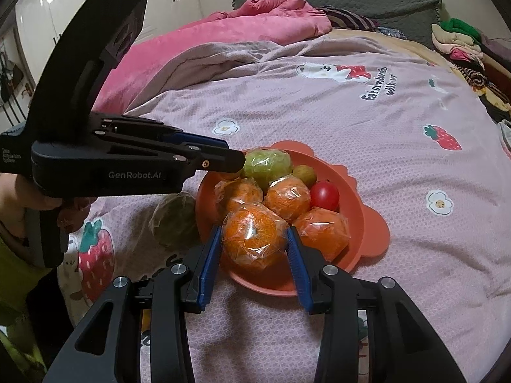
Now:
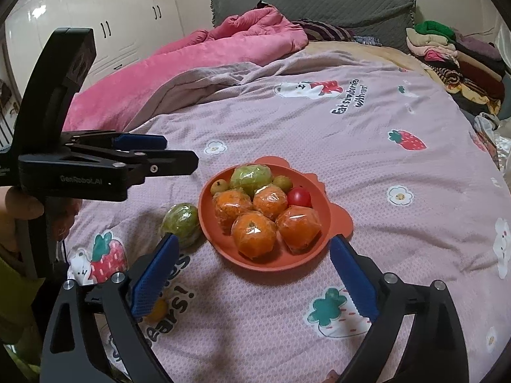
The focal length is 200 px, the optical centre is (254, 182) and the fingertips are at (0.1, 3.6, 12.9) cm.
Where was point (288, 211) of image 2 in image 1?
[310, 215]
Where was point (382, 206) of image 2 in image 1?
[421, 213]
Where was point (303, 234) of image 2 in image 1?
[327, 248]
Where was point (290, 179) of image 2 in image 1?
[314, 170]
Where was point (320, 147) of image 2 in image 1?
[349, 135]
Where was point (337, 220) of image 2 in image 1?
[371, 230]
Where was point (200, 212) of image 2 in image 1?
[198, 202]
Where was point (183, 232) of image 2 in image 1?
[176, 228]
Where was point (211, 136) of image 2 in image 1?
[222, 114]
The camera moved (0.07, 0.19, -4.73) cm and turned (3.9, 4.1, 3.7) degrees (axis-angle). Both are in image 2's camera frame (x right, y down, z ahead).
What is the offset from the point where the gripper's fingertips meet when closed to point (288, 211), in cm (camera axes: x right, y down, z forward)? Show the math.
In image 1: (310, 215)
Lens distortion: small
With the camera's turn undone = (310, 215) rotated by (-3.9, -4.1, -3.7) degrees = (298, 225)
Shift in y = 225 - 211 = 14 px
Pixels from centre = 225 - 182 = 43 px
Depth = (focal length * move down - pixels from centre * move ahead) / shift = (200 * 0.19 - 43 * (-4.73)) / 14 = (38 - (-203.39)) / 14 = 241.39 / 14 = 17.2 cm
Right of the camera = (x - centre x) * depth / focal length = (288 - 254) * 17.2 / 200 = 2.9 cm
Down from the camera = (y - centre y) * depth / focal length = (211 - 182) * 17.2 / 200 = 2.5 cm
From the fingertips = (right, down, depth) - fingertips = (2.9, 2.5, 17.2) - (0.1, 3.6, 12.9) = (2.8, -1.1, 4.3) cm
Is that point where the fingertips would close? no
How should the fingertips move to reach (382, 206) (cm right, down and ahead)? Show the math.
In image 1: (421, 213)
Lens distortion: too large to triangulate
Depth by eye: about 18.8 cm
Right of the camera: about 14.3 cm
Down from the camera: about 2.7 cm
From the fingertips = (right, down, depth) - fingertips = (14.3, 2.7, 18.8) - (0.1, 3.6, 12.9) = (14.2, -0.9, 5.9) cm
Is that point where the fingertips would close? no
